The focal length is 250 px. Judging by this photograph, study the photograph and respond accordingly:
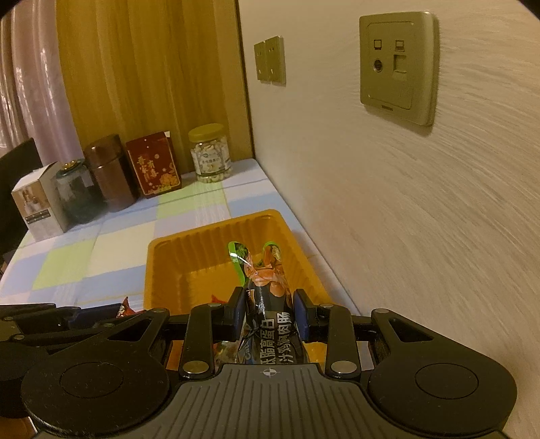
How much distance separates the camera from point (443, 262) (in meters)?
0.157

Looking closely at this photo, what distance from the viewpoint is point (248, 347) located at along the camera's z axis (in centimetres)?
11.6

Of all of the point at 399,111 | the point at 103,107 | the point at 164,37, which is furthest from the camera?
the point at 103,107

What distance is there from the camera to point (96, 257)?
45.9 centimetres

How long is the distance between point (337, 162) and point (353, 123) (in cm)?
6.4

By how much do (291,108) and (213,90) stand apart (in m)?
0.341

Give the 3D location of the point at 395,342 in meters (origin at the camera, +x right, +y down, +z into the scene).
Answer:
(0.038, 0.033, 0.064)

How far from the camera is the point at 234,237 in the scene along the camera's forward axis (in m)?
0.395

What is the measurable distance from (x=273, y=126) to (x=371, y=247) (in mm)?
354

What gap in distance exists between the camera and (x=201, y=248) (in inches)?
15.26

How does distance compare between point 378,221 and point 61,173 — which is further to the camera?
point 61,173

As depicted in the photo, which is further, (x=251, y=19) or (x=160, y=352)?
(x=251, y=19)

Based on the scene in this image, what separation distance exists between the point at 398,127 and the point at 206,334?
19.4 centimetres

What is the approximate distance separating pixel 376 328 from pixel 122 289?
0.429 m

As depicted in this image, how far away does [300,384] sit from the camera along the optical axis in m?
0.051

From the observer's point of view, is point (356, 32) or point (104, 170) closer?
point (356, 32)

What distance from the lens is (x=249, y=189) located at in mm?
596

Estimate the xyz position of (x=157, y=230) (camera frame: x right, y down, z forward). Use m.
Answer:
(-0.243, -0.008, 0.508)

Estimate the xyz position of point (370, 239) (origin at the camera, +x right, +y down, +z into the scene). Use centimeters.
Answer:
(10.9, 0.7, 25.8)

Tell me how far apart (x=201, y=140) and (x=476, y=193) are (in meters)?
0.583

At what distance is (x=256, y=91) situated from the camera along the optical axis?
542mm

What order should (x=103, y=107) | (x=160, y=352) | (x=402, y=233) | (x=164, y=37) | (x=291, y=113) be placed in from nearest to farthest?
1. (x=160, y=352)
2. (x=402, y=233)
3. (x=291, y=113)
4. (x=164, y=37)
5. (x=103, y=107)

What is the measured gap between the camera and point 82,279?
16.02 inches
